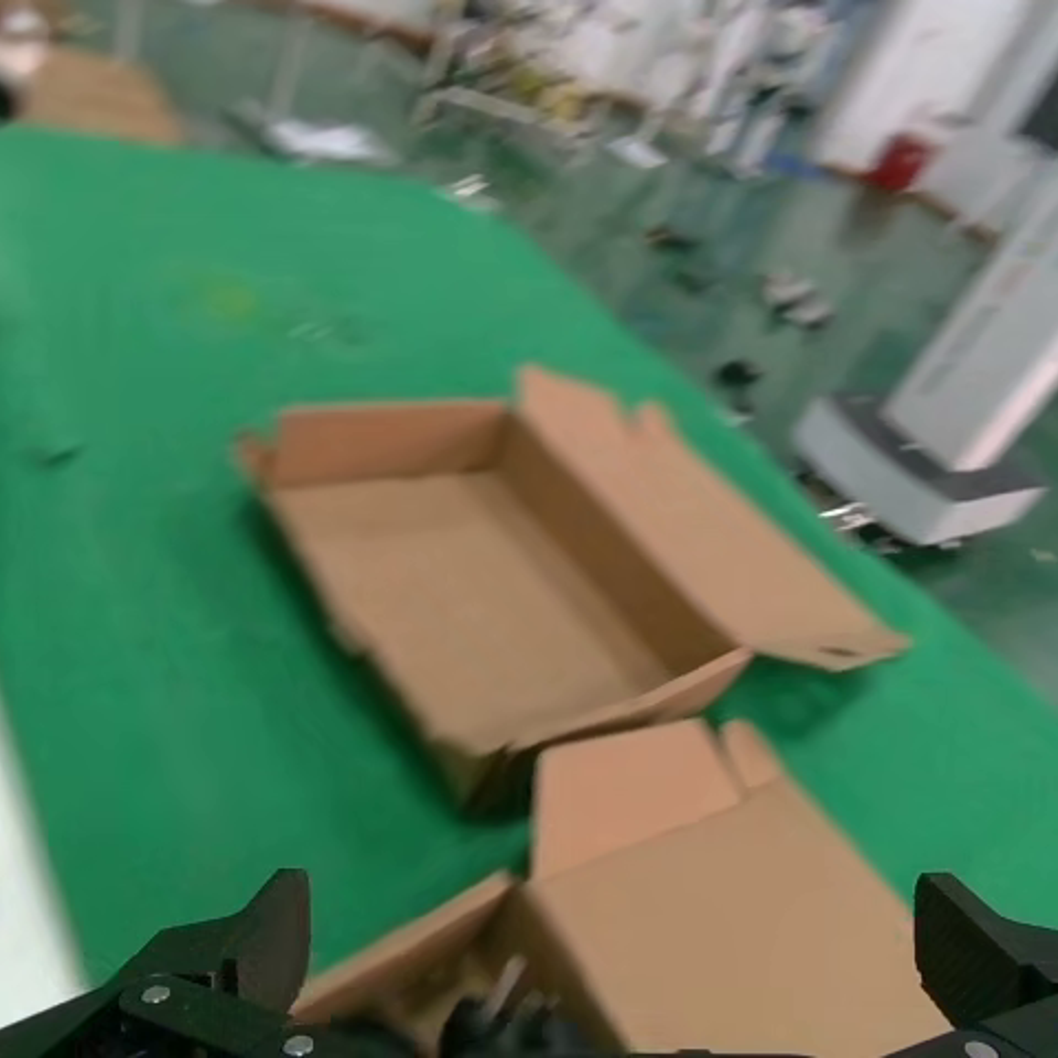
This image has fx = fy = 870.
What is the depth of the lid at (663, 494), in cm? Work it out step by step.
Actual size ~ 31.7 cm
Edges: (529, 368), (849, 668)
Apparent size = sqrt((849 - 529)**2 + (668 - 368)**2) = 439 px
Depth = focal length * actual size / apparent size = 870 * 31.7 / 439 = 62.8 cm
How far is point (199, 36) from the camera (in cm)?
409.9
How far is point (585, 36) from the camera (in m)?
4.58
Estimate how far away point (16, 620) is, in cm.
38.9
